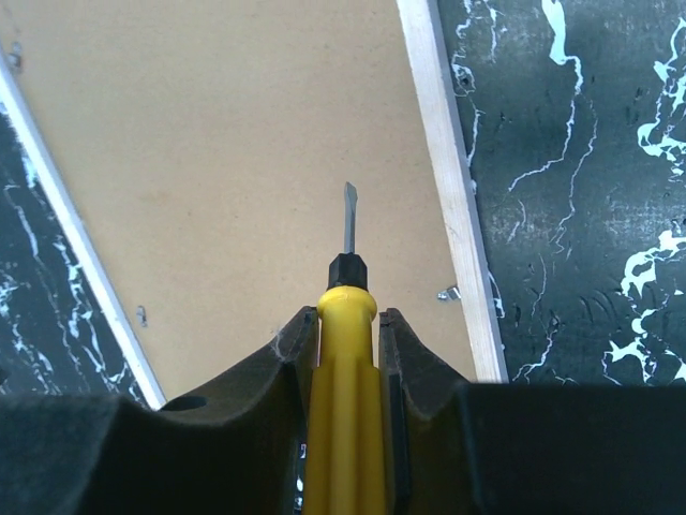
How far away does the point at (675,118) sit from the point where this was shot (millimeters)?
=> 211 millimeters
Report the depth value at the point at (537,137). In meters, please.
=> 0.240 meters
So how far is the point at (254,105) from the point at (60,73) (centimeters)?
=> 16.5 centimeters
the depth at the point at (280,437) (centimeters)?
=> 8.6 centimeters
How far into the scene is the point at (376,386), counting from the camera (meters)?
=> 0.121 meters
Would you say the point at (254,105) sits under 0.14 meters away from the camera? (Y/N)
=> N
